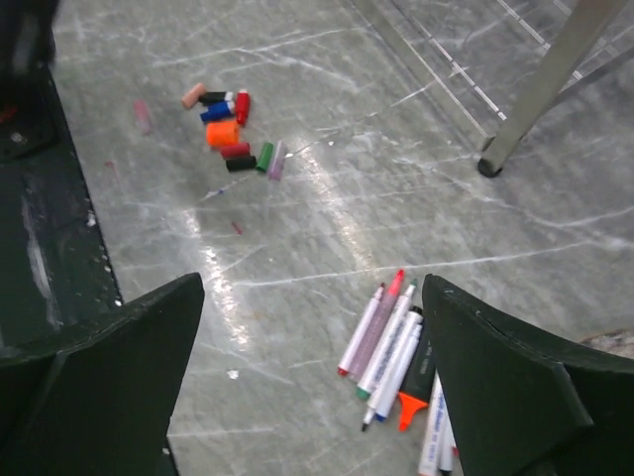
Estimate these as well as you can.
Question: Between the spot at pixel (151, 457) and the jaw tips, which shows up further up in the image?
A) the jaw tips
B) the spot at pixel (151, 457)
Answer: A

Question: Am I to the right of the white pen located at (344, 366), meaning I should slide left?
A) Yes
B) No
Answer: B

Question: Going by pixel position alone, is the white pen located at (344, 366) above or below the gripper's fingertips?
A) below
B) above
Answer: A

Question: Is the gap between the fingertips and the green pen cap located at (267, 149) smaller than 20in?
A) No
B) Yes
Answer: B

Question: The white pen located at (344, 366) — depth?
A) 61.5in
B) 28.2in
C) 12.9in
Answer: C

